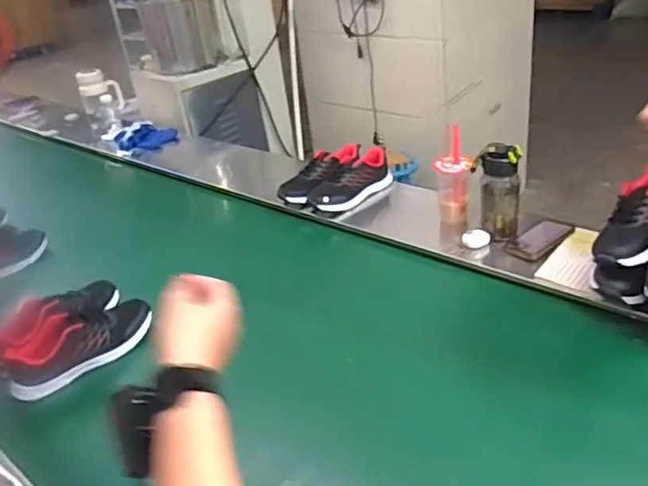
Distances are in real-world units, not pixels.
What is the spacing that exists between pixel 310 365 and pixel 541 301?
1.396ft

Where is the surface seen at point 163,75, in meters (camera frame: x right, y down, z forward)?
(-0.581, -0.608, 2.114)

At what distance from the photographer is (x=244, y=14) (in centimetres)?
212.5

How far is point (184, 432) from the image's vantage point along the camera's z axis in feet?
1.34

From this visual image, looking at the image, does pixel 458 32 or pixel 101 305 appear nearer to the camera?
pixel 101 305

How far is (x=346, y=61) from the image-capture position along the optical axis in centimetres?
230.2

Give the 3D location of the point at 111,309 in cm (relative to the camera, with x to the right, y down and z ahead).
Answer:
(-40.7, 12.6, 113.7)

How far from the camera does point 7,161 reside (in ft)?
7.40

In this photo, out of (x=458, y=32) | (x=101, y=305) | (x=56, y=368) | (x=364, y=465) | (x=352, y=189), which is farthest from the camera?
(x=458, y=32)

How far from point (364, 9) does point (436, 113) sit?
1.552ft

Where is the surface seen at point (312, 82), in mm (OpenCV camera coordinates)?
(-49, -691, 2487)

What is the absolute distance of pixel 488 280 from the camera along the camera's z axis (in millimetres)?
1105

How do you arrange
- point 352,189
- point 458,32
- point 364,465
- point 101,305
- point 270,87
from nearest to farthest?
point 364,465 → point 101,305 → point 352,189 → point 458,32 → point 270,87

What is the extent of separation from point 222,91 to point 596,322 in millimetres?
1604

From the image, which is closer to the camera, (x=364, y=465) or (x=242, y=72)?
(x=364, y=465)

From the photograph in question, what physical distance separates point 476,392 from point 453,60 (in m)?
1.48

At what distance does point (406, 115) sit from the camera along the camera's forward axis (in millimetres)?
2240

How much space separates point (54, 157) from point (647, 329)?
2.17m

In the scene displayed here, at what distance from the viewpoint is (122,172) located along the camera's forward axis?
224.9 centimetres

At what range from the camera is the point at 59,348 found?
3.320ft

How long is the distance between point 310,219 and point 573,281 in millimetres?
639

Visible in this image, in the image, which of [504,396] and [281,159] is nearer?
[504,396]

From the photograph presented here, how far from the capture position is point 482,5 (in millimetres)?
2088
